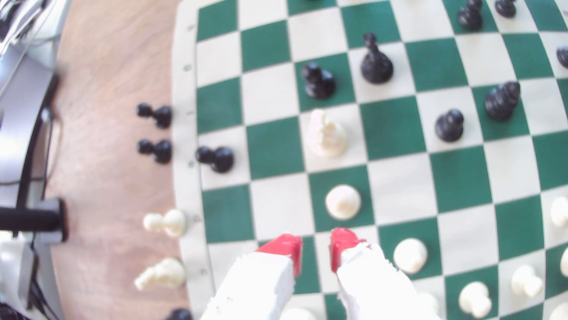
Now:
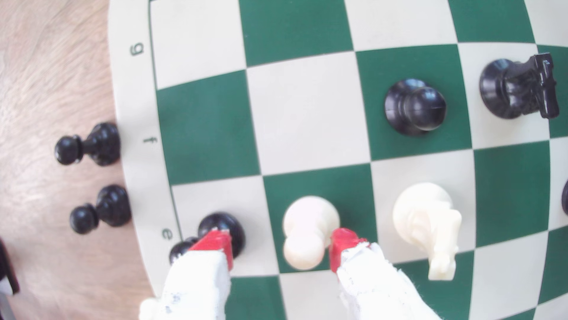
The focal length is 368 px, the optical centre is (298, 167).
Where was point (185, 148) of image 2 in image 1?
[208, 116]
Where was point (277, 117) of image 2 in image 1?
[255, 97]
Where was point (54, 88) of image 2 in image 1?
[133, 90]
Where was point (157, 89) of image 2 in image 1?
[197, 88]
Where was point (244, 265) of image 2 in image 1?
[232, 180]
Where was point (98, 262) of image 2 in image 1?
[143, 193]
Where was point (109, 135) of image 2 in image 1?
[167, 112]
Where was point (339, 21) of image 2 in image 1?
[287, 49]
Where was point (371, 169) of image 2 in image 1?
[300, 119]
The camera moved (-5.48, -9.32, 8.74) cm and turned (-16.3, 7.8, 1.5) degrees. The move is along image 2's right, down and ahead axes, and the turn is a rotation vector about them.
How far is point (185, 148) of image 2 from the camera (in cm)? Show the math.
Match in image 1: (208, 116)
Lens distortion: small
With the camera's turn undone = (208, 116) rotated by (16.3, -7.8, -1.5) degrees = (139, 0)
Shift in y = 0 - 148 = -148 px
Pixels from centre = 0 - 167 = -167 px
Depth = (focal length * move down - pixels from centre * move ahead) / shift = (368 * (-9.32) - (-167) * 8.74) / (-148) = (-3429.76 - (-1459.58)) / (-148) = -1970.18 / (-148) = 13.3 cm
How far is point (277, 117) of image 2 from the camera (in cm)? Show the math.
Match in image 1: (255, 97)
Lens distortion: small
With the camera's turn undone = (255, 97) rotated by (16.3, -7.8, -1.5) degrees = (192, -23)
Shift in y = -23 - 117 = -140 px
Pixels from centre = -23 - 167 = -190 px
Depth = (focal length * move down - pixels from centre * move ahead) / shift = (368 * (-9.32) - (-190) * 8.74) / (-140) = (-3429.76 - (-1660.6)) / (-140) = -1769.16 / (-140) = 12.6 cm
